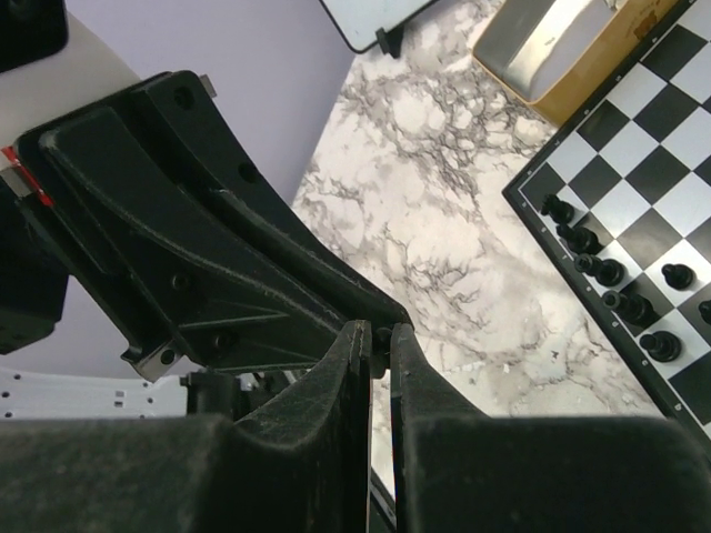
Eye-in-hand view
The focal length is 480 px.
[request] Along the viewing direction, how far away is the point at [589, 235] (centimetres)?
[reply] About 33.0 cm.
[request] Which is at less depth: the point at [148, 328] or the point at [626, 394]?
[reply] The point at [148, 328].
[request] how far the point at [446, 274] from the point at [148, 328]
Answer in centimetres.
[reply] About 32.6 cm.
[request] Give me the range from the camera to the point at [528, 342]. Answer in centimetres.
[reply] About 37.8 cm.
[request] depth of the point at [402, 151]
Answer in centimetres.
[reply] About 57.2 cm.
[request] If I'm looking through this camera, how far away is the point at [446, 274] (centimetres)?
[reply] About 47.0 cm.
